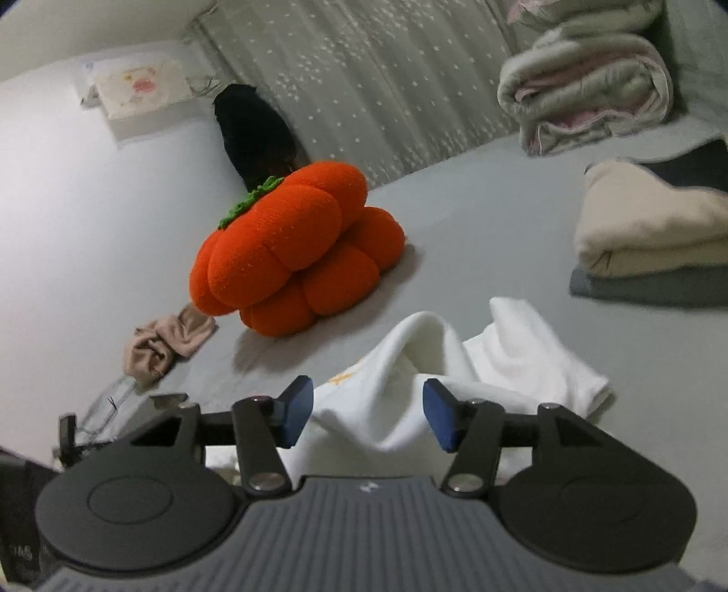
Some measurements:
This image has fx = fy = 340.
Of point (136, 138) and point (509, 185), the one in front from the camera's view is point (509, 185).
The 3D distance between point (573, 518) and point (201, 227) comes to 6.8 ft.
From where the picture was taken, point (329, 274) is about 1.6 ft away.
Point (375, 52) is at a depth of 5.4 ft.
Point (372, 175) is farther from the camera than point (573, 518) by 6.7 ft.
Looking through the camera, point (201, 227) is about 5.9 ft away.
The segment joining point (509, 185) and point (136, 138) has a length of 6.5 ft.
